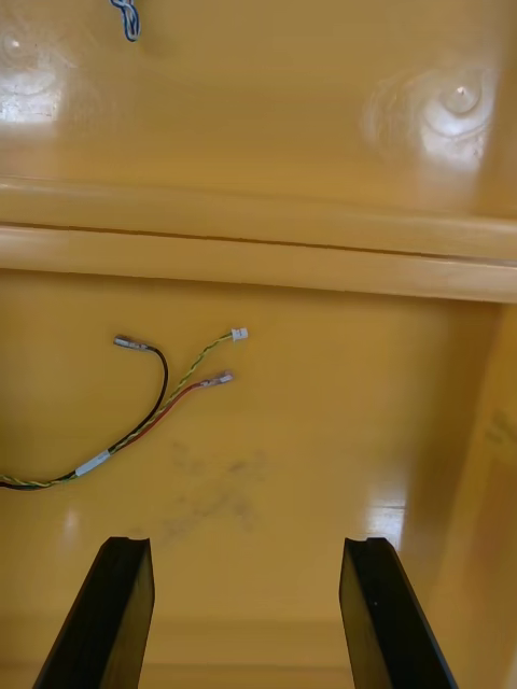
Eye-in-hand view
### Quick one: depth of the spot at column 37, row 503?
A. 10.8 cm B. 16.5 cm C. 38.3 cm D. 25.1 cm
D

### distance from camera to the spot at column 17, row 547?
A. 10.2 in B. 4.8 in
A

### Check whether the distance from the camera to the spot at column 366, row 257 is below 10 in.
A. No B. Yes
B

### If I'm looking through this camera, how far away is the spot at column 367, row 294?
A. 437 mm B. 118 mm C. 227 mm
C

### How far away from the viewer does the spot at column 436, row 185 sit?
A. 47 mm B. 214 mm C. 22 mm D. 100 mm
B

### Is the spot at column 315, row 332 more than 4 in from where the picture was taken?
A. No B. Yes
B

